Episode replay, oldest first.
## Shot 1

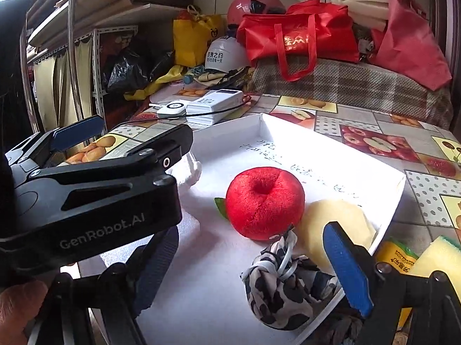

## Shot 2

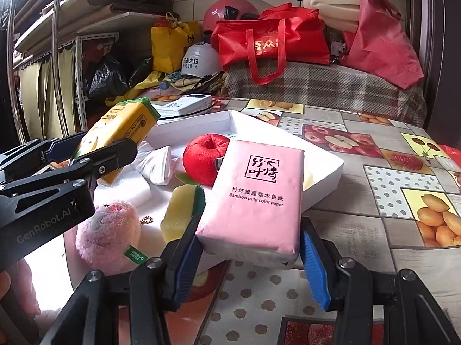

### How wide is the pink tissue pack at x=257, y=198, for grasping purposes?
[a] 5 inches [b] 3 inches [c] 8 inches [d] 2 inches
d

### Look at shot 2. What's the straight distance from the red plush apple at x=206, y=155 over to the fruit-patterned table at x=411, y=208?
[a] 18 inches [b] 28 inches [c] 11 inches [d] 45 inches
c

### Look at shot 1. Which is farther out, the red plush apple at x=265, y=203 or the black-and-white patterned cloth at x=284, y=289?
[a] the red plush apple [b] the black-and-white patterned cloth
a

